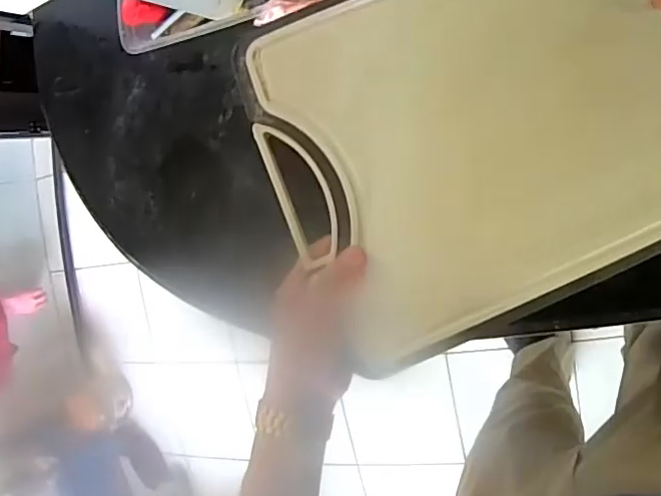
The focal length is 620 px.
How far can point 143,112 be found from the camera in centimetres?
71.0

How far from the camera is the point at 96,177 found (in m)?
0.761

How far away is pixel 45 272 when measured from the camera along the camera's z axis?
6.393ft

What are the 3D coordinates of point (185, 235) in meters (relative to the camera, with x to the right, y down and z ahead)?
(-0.172, -0.013, 0.714)

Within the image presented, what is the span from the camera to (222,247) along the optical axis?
0.696m

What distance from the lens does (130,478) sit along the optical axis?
1.803 m

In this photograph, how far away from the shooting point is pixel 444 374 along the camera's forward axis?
1.467 metres

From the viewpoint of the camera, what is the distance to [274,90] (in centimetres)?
49.4

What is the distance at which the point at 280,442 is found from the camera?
0.464 m

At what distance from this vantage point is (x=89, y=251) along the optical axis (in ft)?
6.173

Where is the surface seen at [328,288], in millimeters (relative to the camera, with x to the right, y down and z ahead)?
(-2, 31, 479)

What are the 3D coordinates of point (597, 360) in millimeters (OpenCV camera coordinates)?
(572, 254, 1243)
